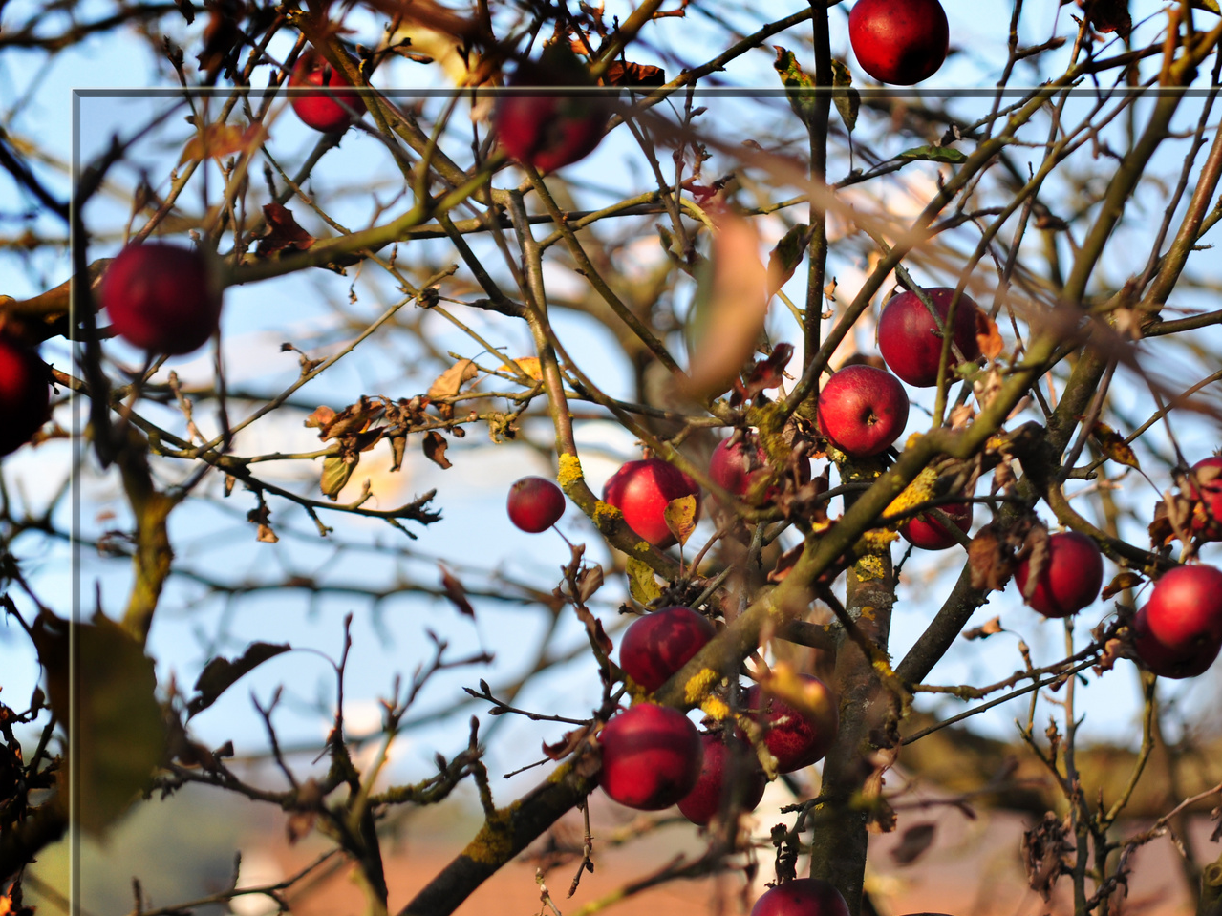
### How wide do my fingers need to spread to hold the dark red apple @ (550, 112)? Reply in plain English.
Around 6.2 centimeters, I'd say.

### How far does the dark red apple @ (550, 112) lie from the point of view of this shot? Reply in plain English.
65.6 centimeters or so.

